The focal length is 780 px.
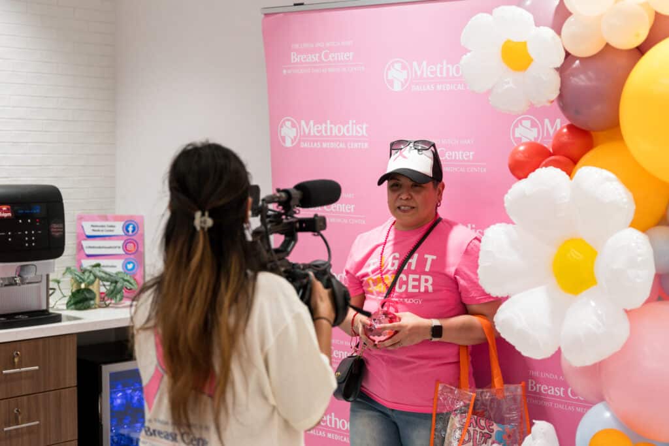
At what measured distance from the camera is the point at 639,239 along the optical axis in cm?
179

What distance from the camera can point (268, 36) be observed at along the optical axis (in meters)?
3.41

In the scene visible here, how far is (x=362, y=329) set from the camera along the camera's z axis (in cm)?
261

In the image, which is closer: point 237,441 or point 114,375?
point 237,441

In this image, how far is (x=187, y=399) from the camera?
5.36 feet

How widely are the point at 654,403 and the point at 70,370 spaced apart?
106 inches

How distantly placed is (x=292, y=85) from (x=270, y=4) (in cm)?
83

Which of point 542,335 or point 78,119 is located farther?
point 78,119

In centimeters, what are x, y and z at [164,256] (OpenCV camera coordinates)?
(-37, 7, 171)

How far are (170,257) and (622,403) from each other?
46.1 inches

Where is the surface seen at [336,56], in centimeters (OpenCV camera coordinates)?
(1, -69, 322)

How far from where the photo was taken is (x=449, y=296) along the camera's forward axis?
2639 millimetres

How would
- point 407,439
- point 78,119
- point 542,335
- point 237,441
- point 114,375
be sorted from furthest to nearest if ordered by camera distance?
point 78,119
point 114,375
point 407,439
point 542,335
point 237,441

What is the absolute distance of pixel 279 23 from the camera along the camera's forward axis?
3371 mm

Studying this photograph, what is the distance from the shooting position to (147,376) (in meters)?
1.75

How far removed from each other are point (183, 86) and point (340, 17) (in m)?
1.60

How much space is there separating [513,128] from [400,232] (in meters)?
0.55

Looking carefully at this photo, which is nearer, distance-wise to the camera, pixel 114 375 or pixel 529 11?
pixel 529 11

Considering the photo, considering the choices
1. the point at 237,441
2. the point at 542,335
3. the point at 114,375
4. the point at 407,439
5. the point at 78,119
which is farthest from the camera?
the point at 78,119

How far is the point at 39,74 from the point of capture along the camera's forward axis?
4691mm

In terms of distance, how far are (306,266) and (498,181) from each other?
3.63ft

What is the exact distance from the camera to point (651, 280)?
1.81 metres

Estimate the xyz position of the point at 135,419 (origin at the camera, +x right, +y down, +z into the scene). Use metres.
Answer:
(-1.08, 1.07, 4.24)
